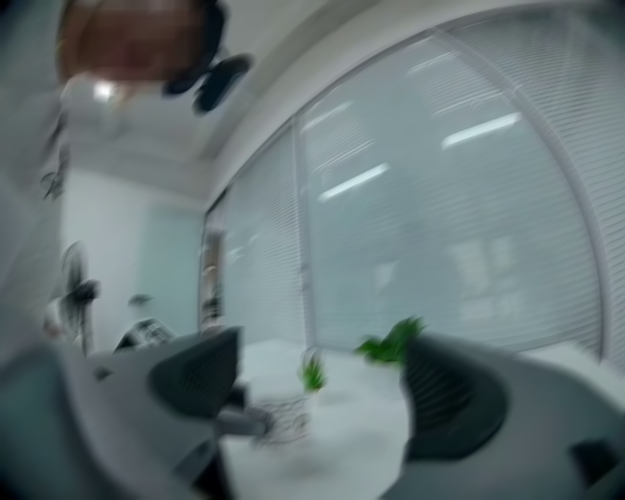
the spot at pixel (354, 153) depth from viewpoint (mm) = 696
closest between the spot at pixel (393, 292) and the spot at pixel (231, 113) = spot at pixel (393, 292)
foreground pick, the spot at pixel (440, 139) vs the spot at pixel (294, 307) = spot at pixel (440, 139)
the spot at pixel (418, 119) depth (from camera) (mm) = 504
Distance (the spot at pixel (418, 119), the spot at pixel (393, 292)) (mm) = 663
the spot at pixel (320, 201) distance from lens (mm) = 795
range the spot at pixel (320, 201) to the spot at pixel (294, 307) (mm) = 524
